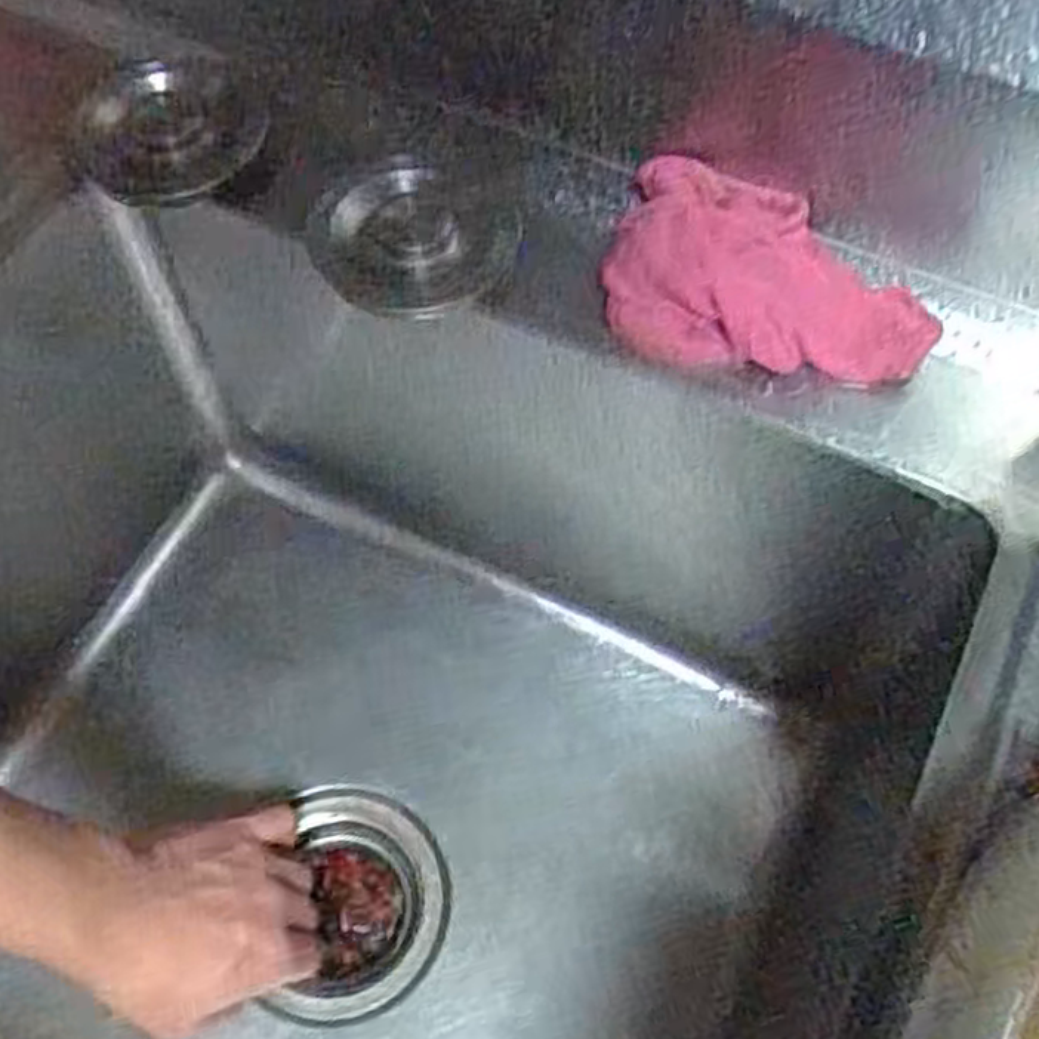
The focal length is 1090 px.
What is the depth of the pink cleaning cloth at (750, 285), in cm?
41.4
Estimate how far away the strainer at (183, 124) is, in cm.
47.8
